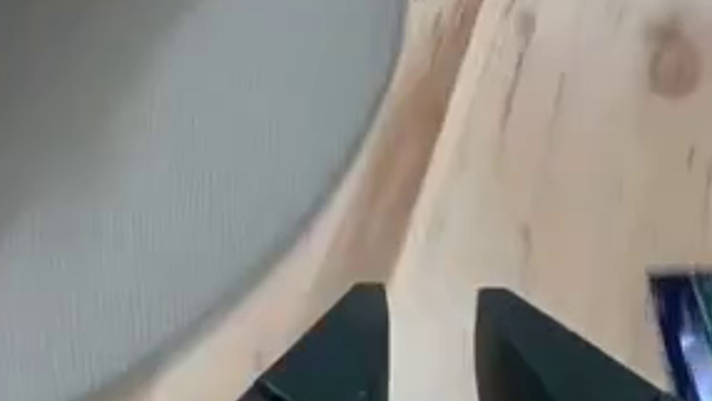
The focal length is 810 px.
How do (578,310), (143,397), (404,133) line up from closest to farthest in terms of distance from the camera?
(143,397) → (578,310) → (404,133)

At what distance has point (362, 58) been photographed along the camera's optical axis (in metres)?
0.247

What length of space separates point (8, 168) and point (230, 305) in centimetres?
7.3

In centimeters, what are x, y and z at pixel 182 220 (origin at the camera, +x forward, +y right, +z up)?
(21.2, -4.5, -0.5)

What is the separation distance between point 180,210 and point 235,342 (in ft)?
0.132

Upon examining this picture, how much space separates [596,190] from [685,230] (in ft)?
0.087

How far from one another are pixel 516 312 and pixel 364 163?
133 millimetres

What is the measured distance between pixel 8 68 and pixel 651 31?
0.660 ft

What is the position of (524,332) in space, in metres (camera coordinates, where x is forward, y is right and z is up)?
(0.090, 0.019, -0.015)

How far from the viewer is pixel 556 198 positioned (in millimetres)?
225

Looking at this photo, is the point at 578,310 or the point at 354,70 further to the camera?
the point at 354,70

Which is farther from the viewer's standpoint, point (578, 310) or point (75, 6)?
point (75, 6)

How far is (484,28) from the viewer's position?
0.259 m

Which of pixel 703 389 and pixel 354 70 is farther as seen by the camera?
pixel 354 70

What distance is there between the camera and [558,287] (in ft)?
0.688

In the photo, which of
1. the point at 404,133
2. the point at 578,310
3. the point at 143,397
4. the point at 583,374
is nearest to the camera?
the point at 583,374

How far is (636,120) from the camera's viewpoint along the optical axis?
0.243 m

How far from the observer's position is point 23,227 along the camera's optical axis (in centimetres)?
20.7

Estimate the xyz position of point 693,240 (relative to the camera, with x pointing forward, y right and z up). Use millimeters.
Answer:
(221, 93, -11)

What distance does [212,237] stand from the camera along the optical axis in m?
0.210

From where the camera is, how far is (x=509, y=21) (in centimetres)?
26.1

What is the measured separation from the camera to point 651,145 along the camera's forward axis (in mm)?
238

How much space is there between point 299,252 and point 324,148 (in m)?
0.034
